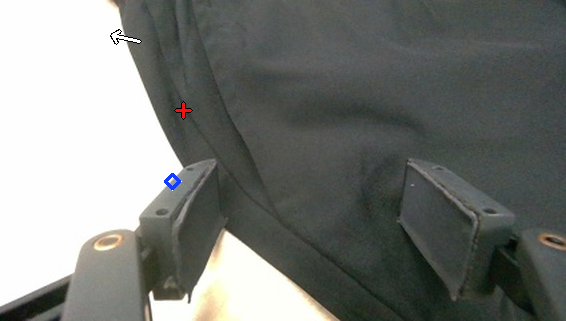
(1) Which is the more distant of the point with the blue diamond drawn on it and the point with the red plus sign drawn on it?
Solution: The point with the red plus sign drawn on it
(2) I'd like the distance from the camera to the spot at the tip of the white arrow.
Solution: 6.7 inches
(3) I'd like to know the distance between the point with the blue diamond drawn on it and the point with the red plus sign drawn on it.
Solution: 2.4 inches
